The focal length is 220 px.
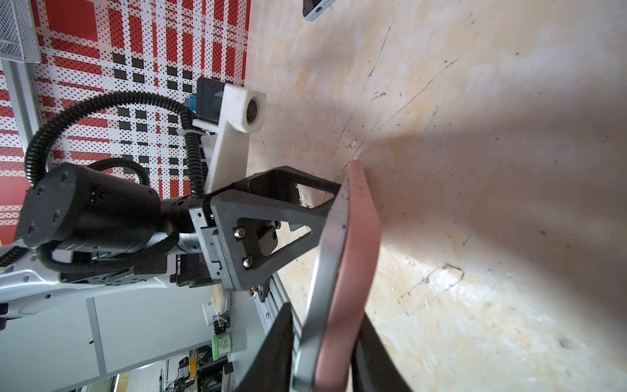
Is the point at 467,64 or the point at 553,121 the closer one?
the point at 553,121

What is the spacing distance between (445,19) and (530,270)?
0.465ft

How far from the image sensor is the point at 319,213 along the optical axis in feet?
0.485

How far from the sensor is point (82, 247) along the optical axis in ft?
0.503

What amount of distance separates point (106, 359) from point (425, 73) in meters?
1.201

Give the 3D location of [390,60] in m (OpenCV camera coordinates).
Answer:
(0.057, -0.097, 0.174)

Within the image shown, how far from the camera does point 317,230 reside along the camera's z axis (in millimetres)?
149

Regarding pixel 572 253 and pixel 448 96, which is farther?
pixel 448 96

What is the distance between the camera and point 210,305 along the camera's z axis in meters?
0.773

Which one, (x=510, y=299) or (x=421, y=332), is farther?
(x=421, y=332)

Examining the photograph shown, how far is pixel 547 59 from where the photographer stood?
99 millimetres

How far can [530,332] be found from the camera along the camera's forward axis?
0.104 metres

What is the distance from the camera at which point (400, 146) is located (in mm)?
166

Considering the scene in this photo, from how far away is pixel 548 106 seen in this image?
9.8 centimetres

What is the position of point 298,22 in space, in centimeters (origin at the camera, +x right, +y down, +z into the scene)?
(-2.7, -22.5, 31.1)

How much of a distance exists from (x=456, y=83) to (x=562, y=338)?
128 mm

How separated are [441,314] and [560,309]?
0.058 meters
